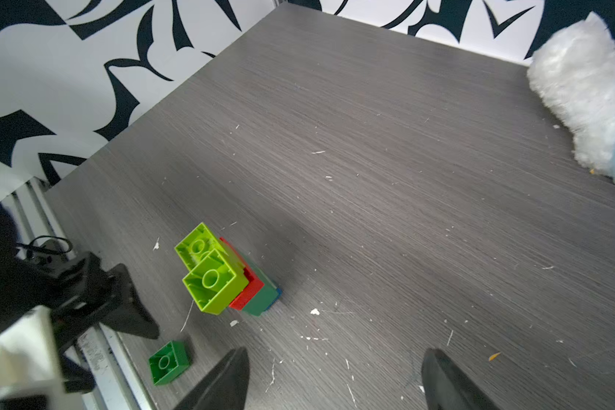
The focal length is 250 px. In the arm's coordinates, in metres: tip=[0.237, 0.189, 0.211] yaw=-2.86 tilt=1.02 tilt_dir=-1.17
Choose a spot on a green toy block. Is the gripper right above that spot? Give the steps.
Green toy block: at (224, 272)
Where the gripper would land: (376, 373)
Offset right in the image ≈ -0.107 m
Offset up in the image ≈ 0.062 m
Image right, in the arm's axes = (cos(yaw), sin(yaw)) = (cos(-2.86), sin(-2.86)) = (-0.961, -0.278)
Image up, in the arm's axes = (-sin(yaw), cos(yaw)) = (0.278, -0.961)
Move = offset right × image right + offset up × image up = -0.107 × (-0.961, -0.278) + 0.062 × (0.278, -0.961) = (0.120, -0.030) m
New position = tip + move = (0.237, 0.189) + (0.120, -0.030) = (0.357, 0.159) m
Distance to move = √(0.120² + (-0.030)²) = 0.124 m
Lined up (within 0.02 m)? 0.124 ≥ 0.02, so no
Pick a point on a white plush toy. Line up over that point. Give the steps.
White plush toy: at (611, 123)
Where the gripper would land: (376, 373)
Offset right in the image ≈ 0.271 m
Offset up in the image ≈ 0.218 m
Image right, in the arm's axes = (cos(yaw), sin(yaw)) = (cos(-2.86), sin(-2.86)) = (-0.961, -0.278)
Image up, in the arm's axes = (-sin(yaw), cos(yaw)) = (0.278, -0.961)
Move = offset right × image right + offset up × image up = 0.271 × (-0.961, -0.278) + 0.218 × (0.278, -0.961) = (-0.200, -0.285) m
New position = tip + move = (0.237, 0.189) + (-0.200, -0.285) = (0.037, -0.096) m
Distance to move = √((-0.200)² + (-0.285)²) = 0.348 m
Already lined up (within 0.02 m)? 0.348 ≥ 0.02, so no
